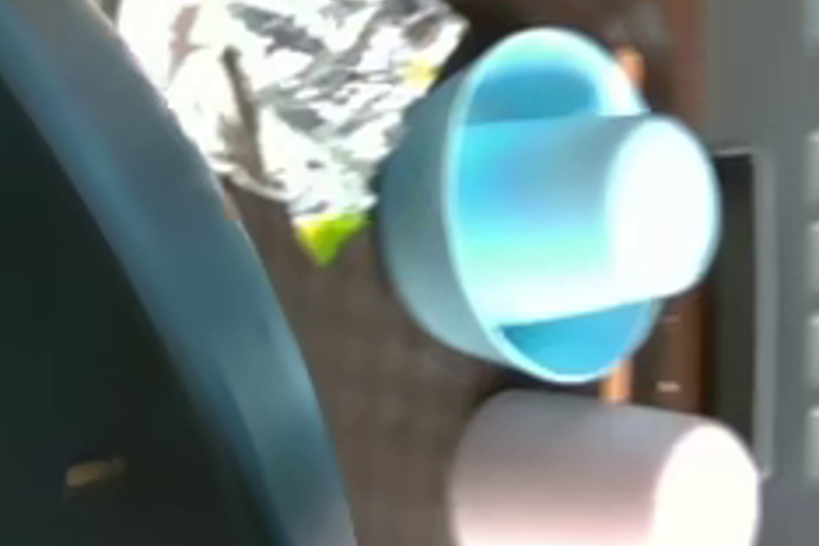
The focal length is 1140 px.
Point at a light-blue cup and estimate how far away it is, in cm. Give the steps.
Location: (551, 187)
Edges: (428, 330), (643, 105)
Size in pixels = √((643 - 428)² + (330 - 105)²) = 311 px
Actual size ≈ 10.0 cm
Distance = focal length × actual size / size in pixels = 1140 × 10.0 / 311 = 36.7 cm
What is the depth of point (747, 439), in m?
0.493
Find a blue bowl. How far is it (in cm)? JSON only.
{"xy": [540, 78], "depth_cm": 40.0}
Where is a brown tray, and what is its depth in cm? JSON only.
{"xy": [400, 390], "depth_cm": 39.5}
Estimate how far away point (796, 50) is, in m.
0.503
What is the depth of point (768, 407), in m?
0.486
